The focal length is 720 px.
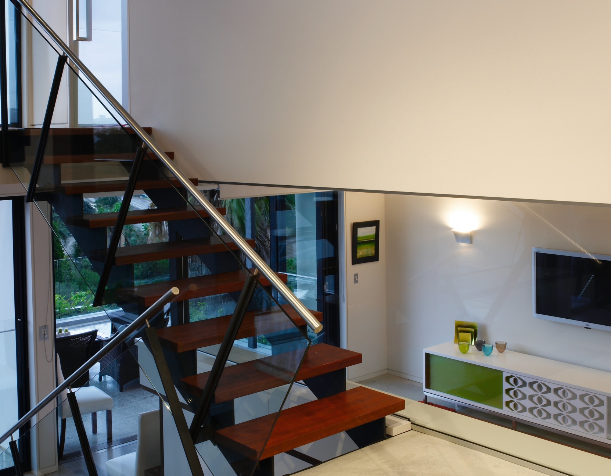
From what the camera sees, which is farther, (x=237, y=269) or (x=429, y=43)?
(x=429, y=43)

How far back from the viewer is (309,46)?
14.9ft

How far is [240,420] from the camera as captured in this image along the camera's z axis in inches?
132

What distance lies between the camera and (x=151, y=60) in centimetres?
576

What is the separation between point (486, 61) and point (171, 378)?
2184mm

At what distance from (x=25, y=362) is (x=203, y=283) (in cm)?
401

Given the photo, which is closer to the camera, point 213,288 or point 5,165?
point 213,288

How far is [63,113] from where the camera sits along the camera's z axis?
4.26m

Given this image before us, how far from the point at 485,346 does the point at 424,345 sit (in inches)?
16.8

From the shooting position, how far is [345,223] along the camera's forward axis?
4635 mm

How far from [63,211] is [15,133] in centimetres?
67

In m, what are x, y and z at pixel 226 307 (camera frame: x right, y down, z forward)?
(-0.36, 0.31, 3.24)

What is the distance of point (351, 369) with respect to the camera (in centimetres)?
459

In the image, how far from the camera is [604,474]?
3390 millimetres

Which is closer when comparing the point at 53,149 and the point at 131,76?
the point at 53,149

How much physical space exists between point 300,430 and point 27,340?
383 cm

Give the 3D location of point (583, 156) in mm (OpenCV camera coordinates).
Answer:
(1249, -362, 3331)

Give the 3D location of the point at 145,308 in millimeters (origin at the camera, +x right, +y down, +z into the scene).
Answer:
(-859, 376, 3813)

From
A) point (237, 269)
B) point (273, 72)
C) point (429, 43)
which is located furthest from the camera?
point (273, 72)

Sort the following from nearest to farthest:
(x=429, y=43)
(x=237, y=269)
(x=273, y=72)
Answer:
(x=237, y=269)
(x=429, y=43)
(x=273, y=72)

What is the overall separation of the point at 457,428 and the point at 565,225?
1300 mm

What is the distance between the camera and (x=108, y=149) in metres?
4.17

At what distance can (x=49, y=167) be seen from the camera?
425cm
